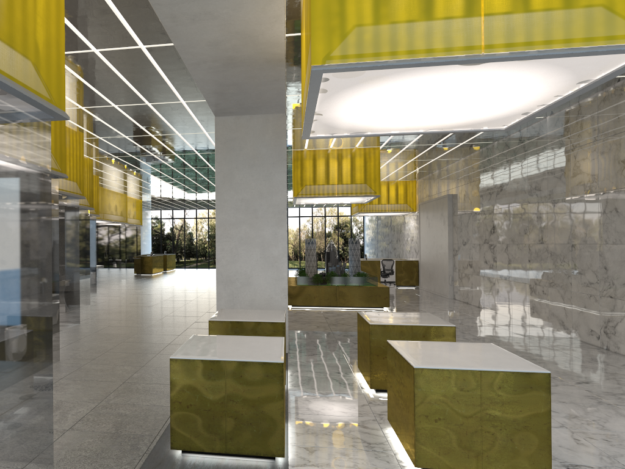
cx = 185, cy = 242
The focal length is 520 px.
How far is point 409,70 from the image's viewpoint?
5151 millimetres

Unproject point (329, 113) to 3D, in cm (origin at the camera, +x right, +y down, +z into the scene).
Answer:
(190, -169, 686)

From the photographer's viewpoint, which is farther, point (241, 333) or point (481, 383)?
point (241, 333)

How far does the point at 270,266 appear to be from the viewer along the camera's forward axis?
11719 mm

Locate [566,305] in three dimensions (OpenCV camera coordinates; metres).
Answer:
(9.85, 1.64, 13.49)

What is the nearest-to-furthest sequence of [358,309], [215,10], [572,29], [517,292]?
1. [572,29]
2. [215,10]
3. [517,292]
4. [358,309]

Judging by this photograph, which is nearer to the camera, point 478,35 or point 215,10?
point 478,35

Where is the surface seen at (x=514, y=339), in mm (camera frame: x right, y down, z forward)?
(8250, 2444, 13080)

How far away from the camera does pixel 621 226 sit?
11.3 m

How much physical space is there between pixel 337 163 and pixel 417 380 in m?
14.6

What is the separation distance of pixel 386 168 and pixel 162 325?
1433cm

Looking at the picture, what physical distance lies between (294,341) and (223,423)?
24.9 ft

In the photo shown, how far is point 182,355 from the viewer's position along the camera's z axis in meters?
6.02

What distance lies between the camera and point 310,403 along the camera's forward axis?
796cm

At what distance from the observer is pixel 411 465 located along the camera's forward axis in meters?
5.72

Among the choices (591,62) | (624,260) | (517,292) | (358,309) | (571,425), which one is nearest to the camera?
(591,62)

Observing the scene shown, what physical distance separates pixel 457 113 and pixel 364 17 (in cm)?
273

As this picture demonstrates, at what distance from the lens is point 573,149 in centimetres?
1310

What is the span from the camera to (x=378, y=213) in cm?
2988

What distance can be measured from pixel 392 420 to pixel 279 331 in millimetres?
2441

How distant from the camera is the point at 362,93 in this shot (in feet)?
19.5

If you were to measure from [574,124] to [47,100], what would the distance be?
535 inches
